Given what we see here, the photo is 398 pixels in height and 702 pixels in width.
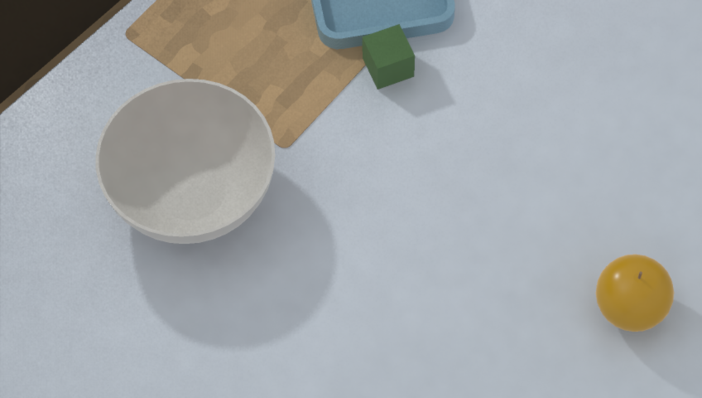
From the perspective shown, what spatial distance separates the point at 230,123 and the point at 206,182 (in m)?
0.059

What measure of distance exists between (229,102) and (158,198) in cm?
11.0

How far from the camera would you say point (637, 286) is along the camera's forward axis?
1.572 metres

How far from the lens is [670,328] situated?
1620 mm

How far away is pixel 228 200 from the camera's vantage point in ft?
5.510

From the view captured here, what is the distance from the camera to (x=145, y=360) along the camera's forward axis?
5.292 feet

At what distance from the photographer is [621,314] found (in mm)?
1578

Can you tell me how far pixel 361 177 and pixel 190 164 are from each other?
0.522 ft

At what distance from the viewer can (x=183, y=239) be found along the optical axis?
1600 mm

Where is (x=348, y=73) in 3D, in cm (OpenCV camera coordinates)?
(-0.3, -12.0, 174.5)

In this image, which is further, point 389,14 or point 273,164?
point 389,14

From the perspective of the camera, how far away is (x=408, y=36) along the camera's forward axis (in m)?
1.760

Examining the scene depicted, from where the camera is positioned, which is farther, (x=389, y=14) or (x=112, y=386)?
(x=389, y=14)

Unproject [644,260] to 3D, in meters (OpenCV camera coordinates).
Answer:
(0.255, 0.054, 1.588)

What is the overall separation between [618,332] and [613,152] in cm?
18.2

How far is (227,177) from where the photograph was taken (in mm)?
1691

